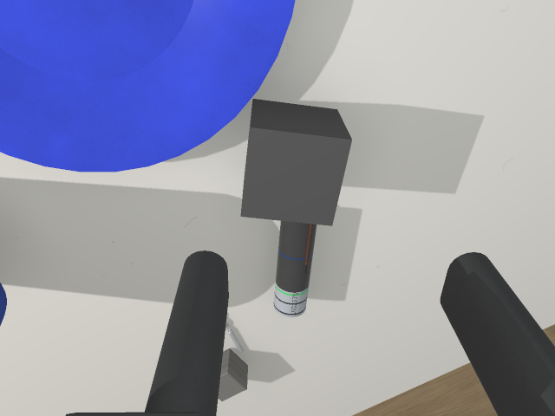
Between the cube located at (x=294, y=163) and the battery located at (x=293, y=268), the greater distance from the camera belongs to the battery.
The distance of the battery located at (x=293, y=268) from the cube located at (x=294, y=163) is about 81 millimetres.
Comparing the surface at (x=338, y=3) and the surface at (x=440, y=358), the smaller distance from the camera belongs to the surface at (x=338, y=3).
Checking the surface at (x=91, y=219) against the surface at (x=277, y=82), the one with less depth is the surface at (x=277, y=82).
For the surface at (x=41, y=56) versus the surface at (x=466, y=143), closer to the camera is the surface at (x=41, y=56).
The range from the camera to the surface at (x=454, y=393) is 1464 millimetres.
